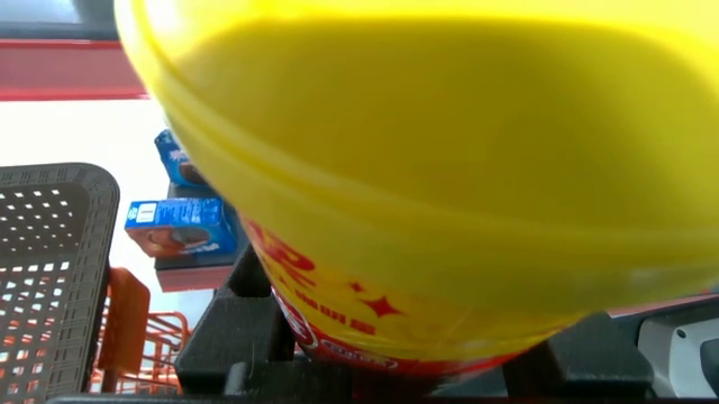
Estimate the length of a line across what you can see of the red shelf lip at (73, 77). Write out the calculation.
Physical size ≈ 3.8 cm
Opposite edges: (73, 40), (73, 99)
Size in the image = 99 - 40 = 59 px
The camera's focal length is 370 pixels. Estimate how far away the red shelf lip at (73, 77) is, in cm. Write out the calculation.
Distance from the camera = focal length * physical size / size in the image = 370 * 3.8 / 59 = 23.8 cm
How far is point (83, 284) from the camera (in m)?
0.203
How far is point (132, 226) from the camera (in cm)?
45.6
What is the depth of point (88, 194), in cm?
23.1
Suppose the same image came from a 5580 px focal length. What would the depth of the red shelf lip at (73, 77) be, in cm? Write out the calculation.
Distance from the camera = focal length * physical size / size in the image = 5580 * 3.8 / 59 = 359.4 cm
